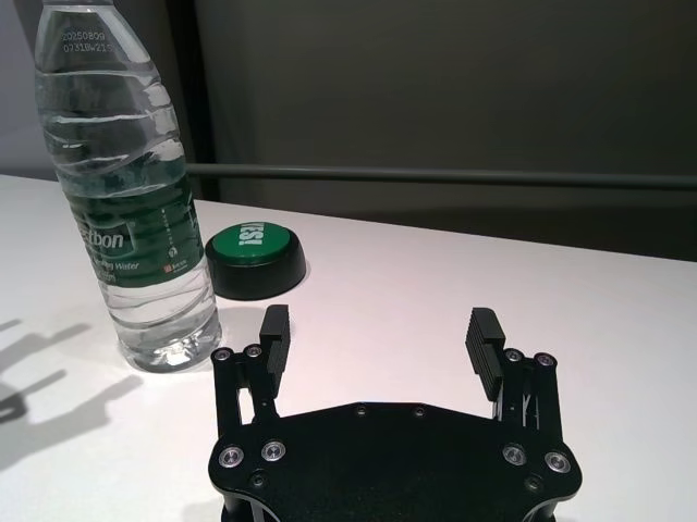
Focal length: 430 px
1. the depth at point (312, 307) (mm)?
325 mm.
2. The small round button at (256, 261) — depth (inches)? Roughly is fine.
13 in.
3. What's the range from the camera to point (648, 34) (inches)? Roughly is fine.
28 in.
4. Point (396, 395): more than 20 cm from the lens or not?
Yes.
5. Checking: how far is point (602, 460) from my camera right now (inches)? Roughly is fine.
8 in.
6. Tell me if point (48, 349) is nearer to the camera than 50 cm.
Yes.
